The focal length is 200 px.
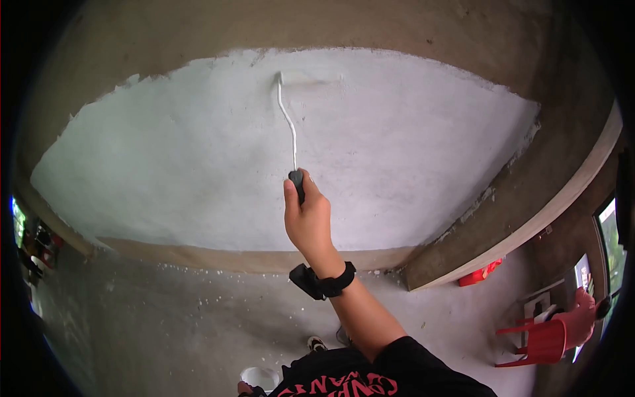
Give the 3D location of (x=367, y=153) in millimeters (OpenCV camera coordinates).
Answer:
(111, -117, 482)

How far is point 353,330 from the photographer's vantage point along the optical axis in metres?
0.292

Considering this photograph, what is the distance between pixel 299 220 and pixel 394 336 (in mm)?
258

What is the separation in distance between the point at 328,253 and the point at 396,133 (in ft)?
1.008

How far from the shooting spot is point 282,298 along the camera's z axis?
4.583ft

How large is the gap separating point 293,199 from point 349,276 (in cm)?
14.5

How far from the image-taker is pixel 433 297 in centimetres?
130.4

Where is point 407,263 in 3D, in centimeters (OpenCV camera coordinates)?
(64.1, 47.1, 137.9)

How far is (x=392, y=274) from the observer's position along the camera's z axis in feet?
4.749

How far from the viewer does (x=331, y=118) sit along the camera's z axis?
39.1 cm

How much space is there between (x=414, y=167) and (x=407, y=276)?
1.149m

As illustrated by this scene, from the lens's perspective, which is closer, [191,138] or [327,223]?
[327,223]

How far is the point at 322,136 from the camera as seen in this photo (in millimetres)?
433

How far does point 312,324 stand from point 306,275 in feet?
3.982

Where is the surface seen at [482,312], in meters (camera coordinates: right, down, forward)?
(1.515, 1.059, 1.243)

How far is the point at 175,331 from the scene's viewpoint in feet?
3.755

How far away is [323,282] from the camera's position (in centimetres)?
29.1

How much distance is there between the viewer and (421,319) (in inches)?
49.30

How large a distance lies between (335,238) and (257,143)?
573mm
